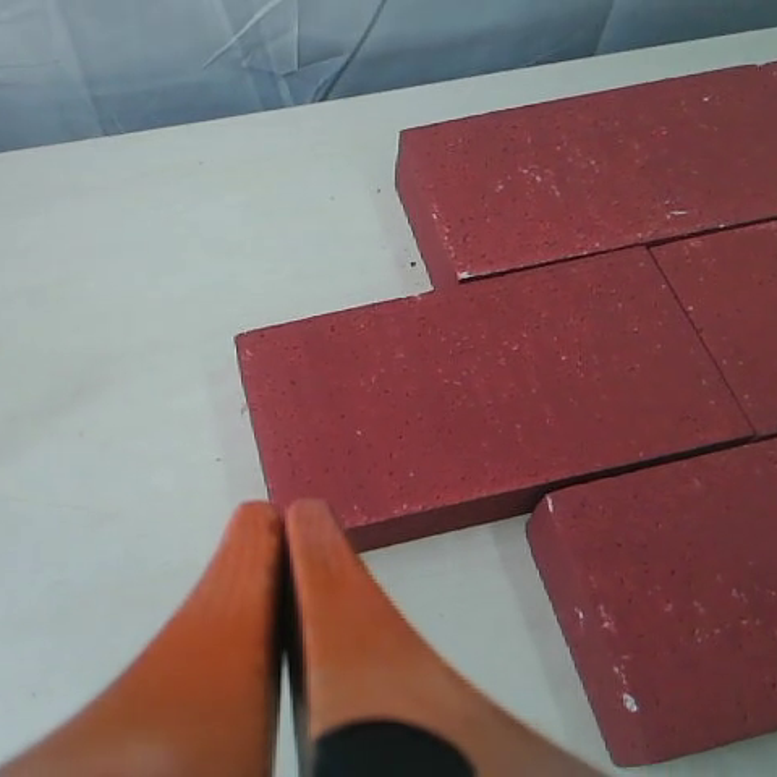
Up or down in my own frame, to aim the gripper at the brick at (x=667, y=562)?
Down.
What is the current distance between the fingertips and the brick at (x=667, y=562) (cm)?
Around 30.6 cm.
